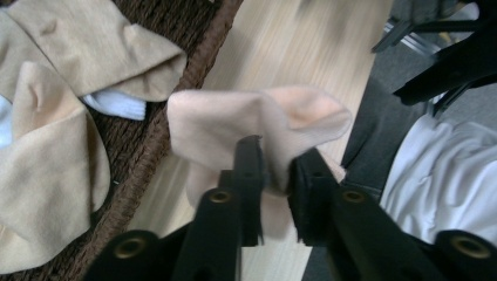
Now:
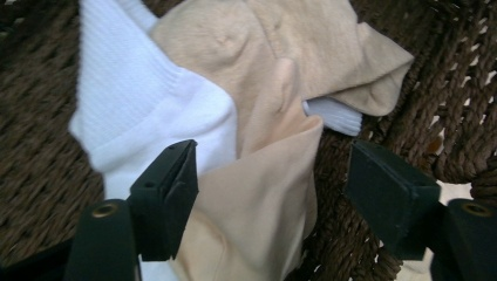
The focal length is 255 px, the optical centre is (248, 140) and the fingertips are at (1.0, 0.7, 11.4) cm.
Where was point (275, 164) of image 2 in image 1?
[29, 150]
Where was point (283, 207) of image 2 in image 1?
[57, 184]
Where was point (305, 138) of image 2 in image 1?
[59, 126]
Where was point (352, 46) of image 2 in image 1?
[114, 45]
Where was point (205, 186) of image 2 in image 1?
out of view
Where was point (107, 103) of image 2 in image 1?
out of view
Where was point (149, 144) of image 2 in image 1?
out of view
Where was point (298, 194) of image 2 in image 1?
[74, 173]
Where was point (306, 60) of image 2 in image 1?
[84, 59]
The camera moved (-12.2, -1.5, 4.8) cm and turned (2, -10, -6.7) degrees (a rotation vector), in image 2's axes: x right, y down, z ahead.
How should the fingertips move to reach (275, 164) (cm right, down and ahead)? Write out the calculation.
Same point in image 1: (29, 150)
Lens distortion: small
With the camera's turn undone = (29, 150) rotated by (-2, 10, 6.7) degrees = (97, 137)
Disparity in x = 97 − 275 = -178 px
Pixels from centre = 97 − 248 = -151 px
Depth = (focal length × move right − pixels from centre × move ahead) ÷ disparity = (255 × (-12.2) − (-151) × 4.8) ÷ (-178) = (-3111 − (-724.8)) ÷ (-178) = -2386.2 ÷ (-178) = 13.4 cm
Right of the camera = (x − centre x) × depth ÷ focal length = (275 − 248) × 13.4 ÷ 255 = 1.4 cm
Down from the camera = (y − centre y) × depth ÷ focal length = (164 − 140) × 13.4 ÷ 255 = 1.3 cm
From the fingertips = (right, down, depth) − fingertips = (1.4, 1.3, 13.4) − (1.0, 0.7, 11.4) = (0.4, 0.6, 2.0) cm
Between the fingers? no
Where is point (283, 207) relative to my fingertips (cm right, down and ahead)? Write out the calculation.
Same point in image 1: (57, 184)
Lens distortion: small
With the camera's turn undone = (57, 184) rotated by (-2, 10, 6.7) degrees = (114, 170)
Disparity in x = 114 − 283 = -169 px
Pixels from centre = 114 − 248 = -134 px
Depth = (focal length × move right − pixels from centre × move ahead) ÷ disparity = (255 × (-12.2) − (-134) × 4.8) ÷ (-169) = (-3111 − (-643.2)) ÷ (-169) = -2467.8 ÷ (-169) = 14.6 cm
Right of the camera = (x − centre x) × depth ÷ focal length = (283 − 248) × 14.6 ÷ 255 = 2.0 cm
Down from the camera = (y − centre y) × depth ÷ focal length = (207 − 140) × 14.6 ÷ 255 = 3.8 cm
From the fingertips = (right, down, depth) − fingertips = (2.0, 3.8, 14.6) − (1.0, 0.7, 11.4) = (1.0, 3.1, 3.2) cm
Between the fingers? no
